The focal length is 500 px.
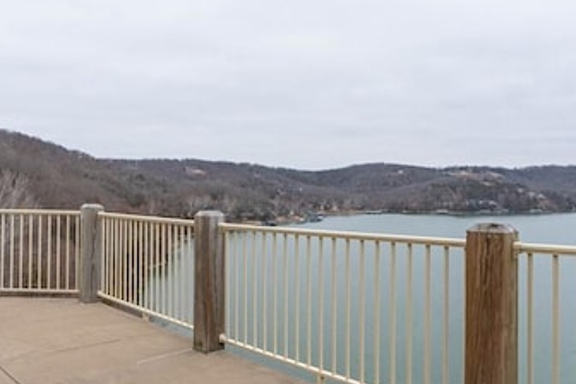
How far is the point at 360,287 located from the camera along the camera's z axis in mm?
3044

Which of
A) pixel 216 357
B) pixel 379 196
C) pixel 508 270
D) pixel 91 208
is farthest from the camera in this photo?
pixel 379 196

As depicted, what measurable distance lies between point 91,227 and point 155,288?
46.2 inches

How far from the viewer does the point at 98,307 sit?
5.13m

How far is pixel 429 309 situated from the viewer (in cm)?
260

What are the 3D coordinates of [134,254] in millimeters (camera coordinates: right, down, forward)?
(-1479, 599, 4815)

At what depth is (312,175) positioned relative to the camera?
27143mm

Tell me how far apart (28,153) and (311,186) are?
17685 millimetres

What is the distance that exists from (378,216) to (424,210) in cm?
309

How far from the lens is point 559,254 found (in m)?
2.17

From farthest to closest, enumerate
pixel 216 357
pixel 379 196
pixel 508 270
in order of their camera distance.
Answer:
pixel 379 196 > pixel 216 357 > pixel 508 270

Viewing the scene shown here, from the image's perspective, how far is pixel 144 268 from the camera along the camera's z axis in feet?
15.4

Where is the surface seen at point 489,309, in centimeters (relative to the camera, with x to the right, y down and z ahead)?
(88, 51, 219)

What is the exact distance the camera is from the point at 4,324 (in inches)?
175

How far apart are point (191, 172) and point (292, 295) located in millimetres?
25129

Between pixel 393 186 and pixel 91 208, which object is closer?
pixel 91 208

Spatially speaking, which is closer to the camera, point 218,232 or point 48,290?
point 218,232

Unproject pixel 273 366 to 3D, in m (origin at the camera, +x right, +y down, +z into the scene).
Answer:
(-0.11, 1.29, 3.74)

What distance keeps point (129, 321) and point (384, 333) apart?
19.2 ft

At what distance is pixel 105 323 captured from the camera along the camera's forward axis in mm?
4544

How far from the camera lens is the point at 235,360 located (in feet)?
11.8

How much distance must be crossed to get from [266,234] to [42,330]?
226 centimetres
